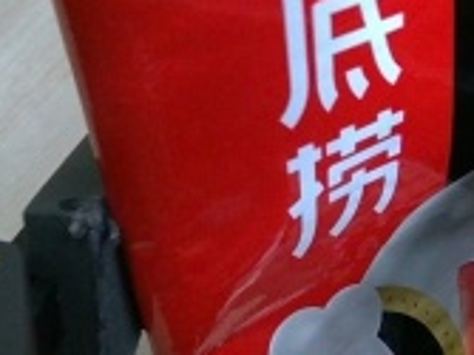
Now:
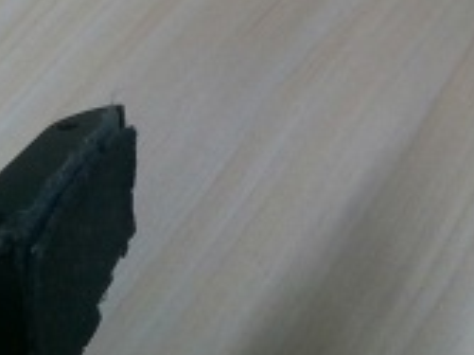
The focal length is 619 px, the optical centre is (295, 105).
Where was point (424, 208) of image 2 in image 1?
hidden
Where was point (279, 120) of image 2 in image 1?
hidden
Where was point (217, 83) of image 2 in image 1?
hidden
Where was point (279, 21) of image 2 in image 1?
hidden
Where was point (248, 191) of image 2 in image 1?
hidden
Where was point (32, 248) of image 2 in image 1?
on the gripper
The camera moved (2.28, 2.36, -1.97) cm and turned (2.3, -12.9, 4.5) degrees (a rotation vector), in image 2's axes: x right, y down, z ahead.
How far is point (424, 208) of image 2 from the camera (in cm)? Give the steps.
In image 1: hidden, so can't triangulate
Depth by eye ≈ 16.8 cm
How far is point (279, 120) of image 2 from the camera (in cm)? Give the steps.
In image 1: hidden, so can't triangulate
Depth by eye ≈ 17.7 cm
